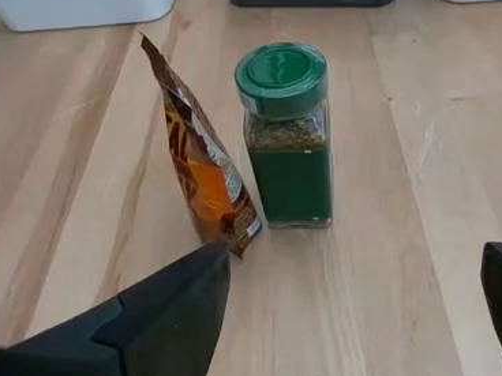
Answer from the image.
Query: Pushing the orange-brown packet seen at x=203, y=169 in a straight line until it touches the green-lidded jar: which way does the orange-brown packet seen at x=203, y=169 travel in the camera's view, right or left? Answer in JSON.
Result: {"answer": "right"}
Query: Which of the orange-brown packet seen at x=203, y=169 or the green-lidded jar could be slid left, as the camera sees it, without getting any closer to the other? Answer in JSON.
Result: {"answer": "the orange-brown packet"}
